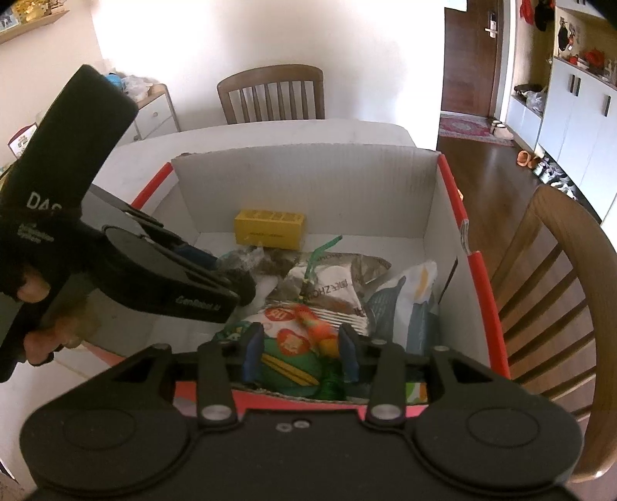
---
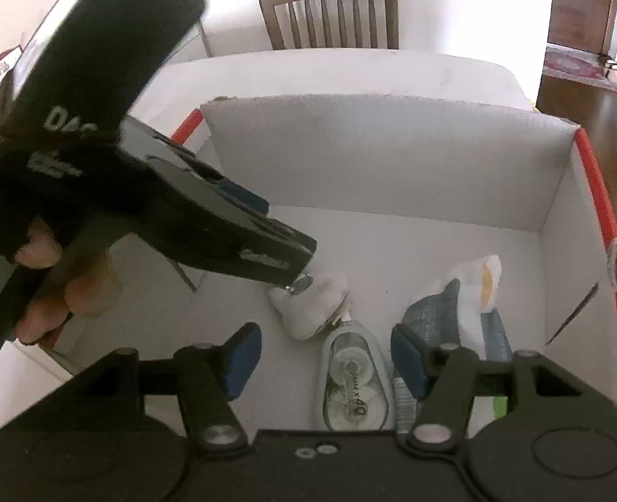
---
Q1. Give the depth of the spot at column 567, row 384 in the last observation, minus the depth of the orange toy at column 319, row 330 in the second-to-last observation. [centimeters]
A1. -12 cm

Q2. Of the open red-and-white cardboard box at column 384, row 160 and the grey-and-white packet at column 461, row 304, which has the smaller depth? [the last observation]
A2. the grey-and-white packet

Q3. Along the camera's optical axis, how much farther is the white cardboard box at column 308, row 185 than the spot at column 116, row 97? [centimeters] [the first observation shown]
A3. about 20 cm

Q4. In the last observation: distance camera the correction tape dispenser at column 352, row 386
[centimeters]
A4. about 20 cm

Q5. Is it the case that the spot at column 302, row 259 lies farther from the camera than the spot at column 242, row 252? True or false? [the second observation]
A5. true

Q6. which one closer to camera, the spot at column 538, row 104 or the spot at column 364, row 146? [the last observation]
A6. the spot at column 364, row 146

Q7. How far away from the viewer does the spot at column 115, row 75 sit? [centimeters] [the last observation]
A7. about 8 cm

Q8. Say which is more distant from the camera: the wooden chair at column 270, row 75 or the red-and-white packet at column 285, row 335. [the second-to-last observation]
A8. the wooden chair

